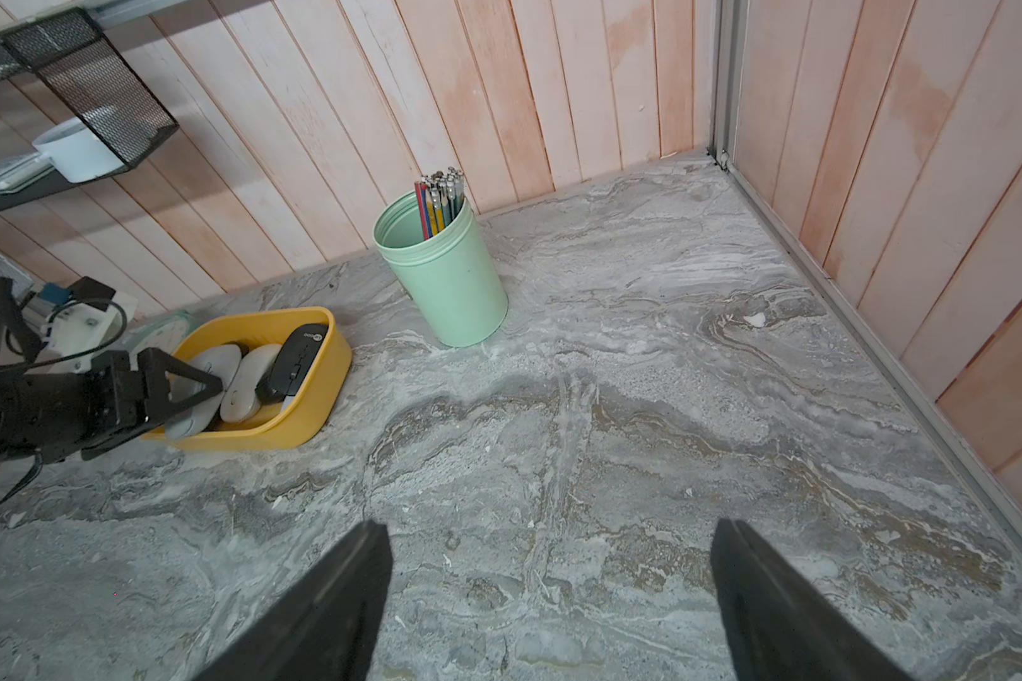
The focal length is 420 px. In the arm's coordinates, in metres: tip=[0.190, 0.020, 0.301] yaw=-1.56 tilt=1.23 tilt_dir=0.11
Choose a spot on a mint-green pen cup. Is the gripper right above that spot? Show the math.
Mint-green pen cup: at (446, 273)
Spot straight below the gripper: (661, 672)
Offset right in the picture: about -0.174 m
Offset up in the picture: about 0.311 m
Picture right, in the arm's axes = (cos(yaw), sin(yaw)) = (cos(-1.56), sin(-1.56)) = (0.011, -1.000)
Picture up, in the arm's axes = (-sin(yaw), cos(yaw)) = (1.000, 0.011)
Move = offset right * picture right + offset up * picture up = -0.174 * (0.011, -1.000) + 0.311 * (1.000, 0.011) = (0.309, 0.177) m
Goal = tip + move = (0.190, 0.020) + (0.309, 0.177) = (0.499, 0.197) m
Distance to move = sqrt(0.309^2 + 0.177^2) = 0.356 m
Lined up (within 0.02 m)? 0.356 >= 0.02, so no
